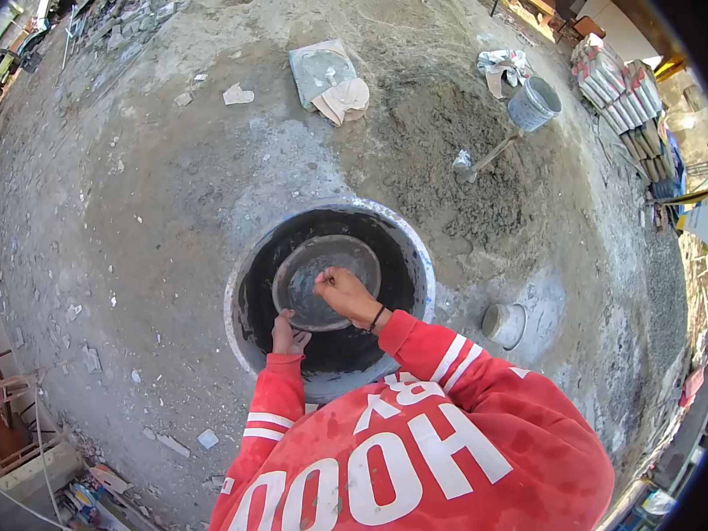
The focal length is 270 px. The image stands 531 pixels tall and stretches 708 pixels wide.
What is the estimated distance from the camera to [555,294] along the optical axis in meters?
1.655

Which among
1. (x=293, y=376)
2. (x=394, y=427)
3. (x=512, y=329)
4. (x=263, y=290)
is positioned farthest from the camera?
(x=512, y=329)

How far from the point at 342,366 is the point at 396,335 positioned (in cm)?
47.2

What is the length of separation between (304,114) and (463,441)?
5.907 ft

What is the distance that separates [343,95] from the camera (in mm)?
1422

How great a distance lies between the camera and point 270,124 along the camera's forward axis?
1.526m

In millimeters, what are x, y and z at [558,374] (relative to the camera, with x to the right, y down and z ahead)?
(1716, 861, 1637)

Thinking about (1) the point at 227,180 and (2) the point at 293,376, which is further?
(1) the point at 227,180

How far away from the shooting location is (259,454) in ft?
1.194

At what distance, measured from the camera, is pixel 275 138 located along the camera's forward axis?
1.525m

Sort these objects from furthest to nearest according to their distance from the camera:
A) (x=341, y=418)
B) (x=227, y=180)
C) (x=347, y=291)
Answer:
(x=227, y=180) → (x=347, y=291) → (x=341, y=418)

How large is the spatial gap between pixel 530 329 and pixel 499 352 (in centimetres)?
32.6

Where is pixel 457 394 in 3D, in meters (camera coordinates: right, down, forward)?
(0.164, 0.195, 0.363)

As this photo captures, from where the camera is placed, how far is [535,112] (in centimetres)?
135.7

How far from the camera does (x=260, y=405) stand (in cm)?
43.9

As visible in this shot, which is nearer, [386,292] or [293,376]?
[293,376]

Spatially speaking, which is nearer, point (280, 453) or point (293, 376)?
point (280, 453)

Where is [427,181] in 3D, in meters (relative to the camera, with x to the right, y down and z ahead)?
(0.445, -0.504, 1.546)

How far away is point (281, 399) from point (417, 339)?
0.269 metres

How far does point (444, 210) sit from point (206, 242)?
1.403 m

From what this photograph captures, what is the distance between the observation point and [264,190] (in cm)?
148.7

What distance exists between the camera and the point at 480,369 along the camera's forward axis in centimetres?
34.6

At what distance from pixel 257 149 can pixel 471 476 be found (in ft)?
5.756
